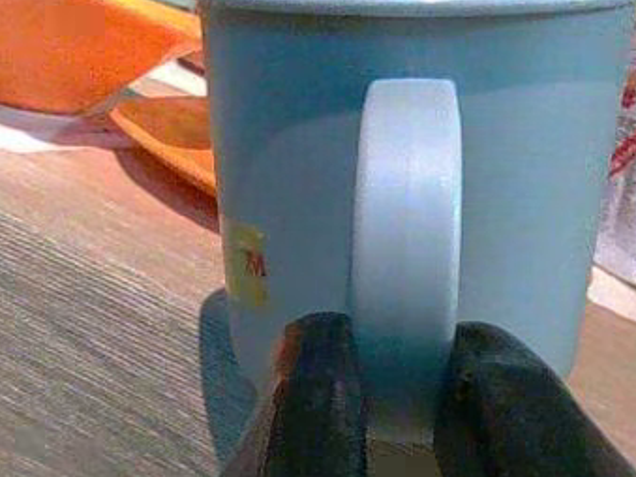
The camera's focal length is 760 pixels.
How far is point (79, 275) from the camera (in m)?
0.208
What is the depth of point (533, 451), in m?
0.070
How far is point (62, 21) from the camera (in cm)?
28.1
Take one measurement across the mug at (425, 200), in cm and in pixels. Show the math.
Physical size: about 7.2 cm
Edges: (218, 200), (599, 200)
Size in the image = 599 - 218 = 381 px
